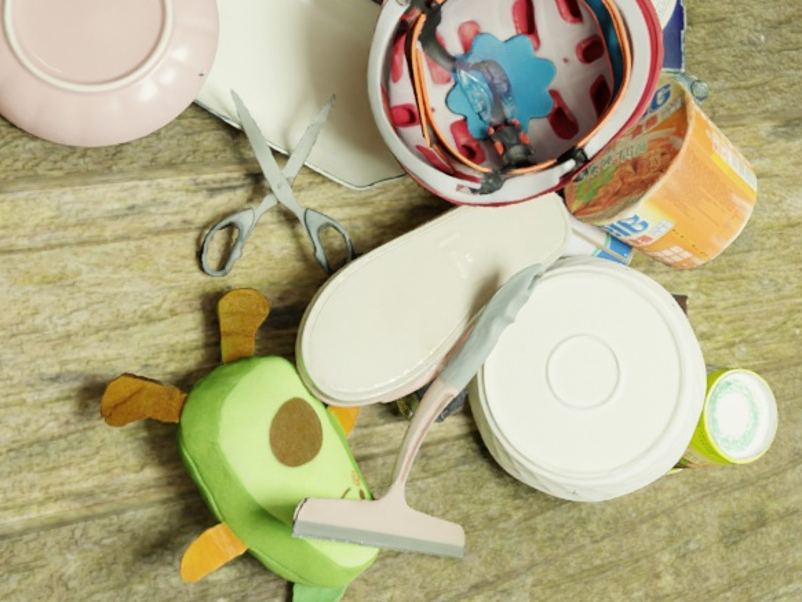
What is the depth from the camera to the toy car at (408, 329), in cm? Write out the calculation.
Edges: (308, 310), (479, 310)
True span across the line of sight ≈ 14.3 cm
Span in the image = 479 - 308 = 171 px
Focal length ≈ 1260 px
Depth = focal length × true span / span in the image = 1260 × 14.3 / 171 = 105.4 cm
